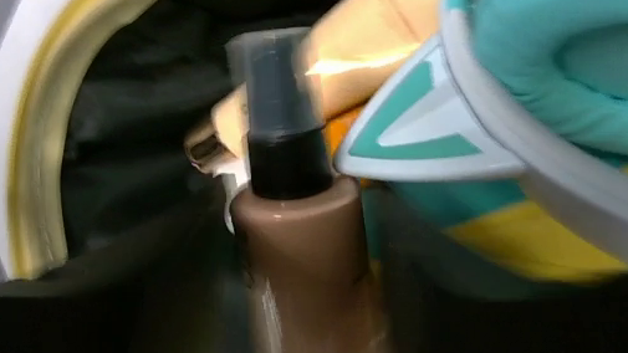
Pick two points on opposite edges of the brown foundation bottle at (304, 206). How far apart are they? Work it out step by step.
Actual size: about 3.3 cm
Endpoints: (231, 219), (360, 197)
Size in the image = sqrt((360 - 231)^2 + (219 - 197)^2) = 131 px
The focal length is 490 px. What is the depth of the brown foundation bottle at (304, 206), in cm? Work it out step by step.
Depth = focal length * actual size / size in the image = 490 * 3.3 / 131 = 12.3 cm
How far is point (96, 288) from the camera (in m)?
0.06
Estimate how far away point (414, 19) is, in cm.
19.9
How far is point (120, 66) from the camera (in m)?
0.23
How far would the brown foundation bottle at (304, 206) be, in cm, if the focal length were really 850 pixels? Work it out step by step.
Depth = focal length * actual size / size in the image = 850 * 3.3 / 131 = 21.4 cm
